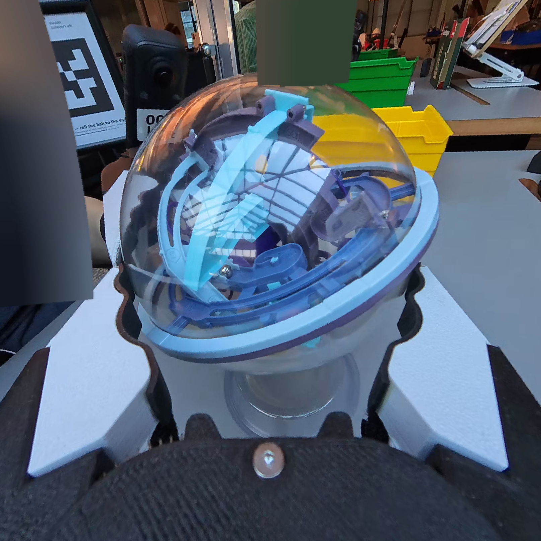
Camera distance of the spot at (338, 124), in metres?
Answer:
0.112 m
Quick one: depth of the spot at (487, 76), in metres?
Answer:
1.008 m
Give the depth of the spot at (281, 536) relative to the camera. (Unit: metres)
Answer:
0.041 m
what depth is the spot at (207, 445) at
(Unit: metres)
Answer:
0.052 m
